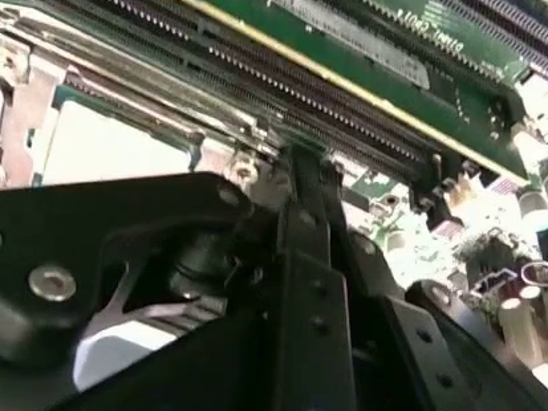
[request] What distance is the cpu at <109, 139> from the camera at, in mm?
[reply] 148 millimetres from the camera.
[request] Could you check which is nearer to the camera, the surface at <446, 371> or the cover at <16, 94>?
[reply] The closer one is the surface at <446, 371>.
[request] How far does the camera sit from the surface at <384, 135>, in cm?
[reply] About 14.1 centimetres from the camera.
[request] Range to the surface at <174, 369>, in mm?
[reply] It's 72 millimetres away.
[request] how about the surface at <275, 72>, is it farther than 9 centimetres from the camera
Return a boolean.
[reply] True
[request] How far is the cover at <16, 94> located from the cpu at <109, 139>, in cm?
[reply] Roughly 2.7 centimetres in a straight line.
